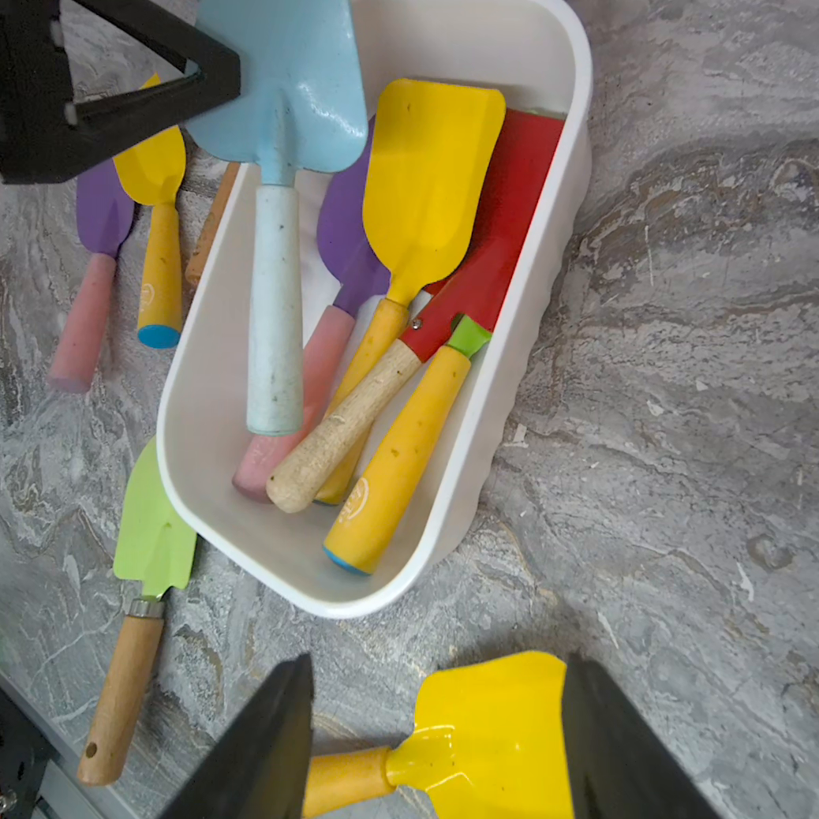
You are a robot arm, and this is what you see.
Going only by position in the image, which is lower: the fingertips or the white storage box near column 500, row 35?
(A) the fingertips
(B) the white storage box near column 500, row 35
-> A
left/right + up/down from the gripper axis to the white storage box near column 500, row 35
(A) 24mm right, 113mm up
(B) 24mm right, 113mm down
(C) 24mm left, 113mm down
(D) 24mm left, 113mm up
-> A
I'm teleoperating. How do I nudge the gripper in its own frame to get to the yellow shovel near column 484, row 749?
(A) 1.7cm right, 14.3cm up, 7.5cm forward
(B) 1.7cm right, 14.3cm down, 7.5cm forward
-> B
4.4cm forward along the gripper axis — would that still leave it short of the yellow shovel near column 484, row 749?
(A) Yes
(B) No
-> A
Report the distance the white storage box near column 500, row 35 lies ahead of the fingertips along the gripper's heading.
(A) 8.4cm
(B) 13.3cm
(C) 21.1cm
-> C
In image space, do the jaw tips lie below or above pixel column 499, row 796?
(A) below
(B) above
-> B
